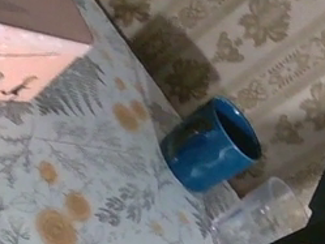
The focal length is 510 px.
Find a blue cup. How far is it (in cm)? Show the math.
Pixel: (209, 146)
Endpoints: (188, 115), (231, 178)
Span in the image = sqrt((231 - 188)**2 + (178 - 115)**2) = 76 px
True span ~ 8.6 cm
Distance = focal length * true span / span in the image = 510 * 8.6 / 76 = 57.7 cm
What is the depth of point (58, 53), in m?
0.405
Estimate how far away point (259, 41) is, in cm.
68.6
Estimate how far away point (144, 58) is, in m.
0.758
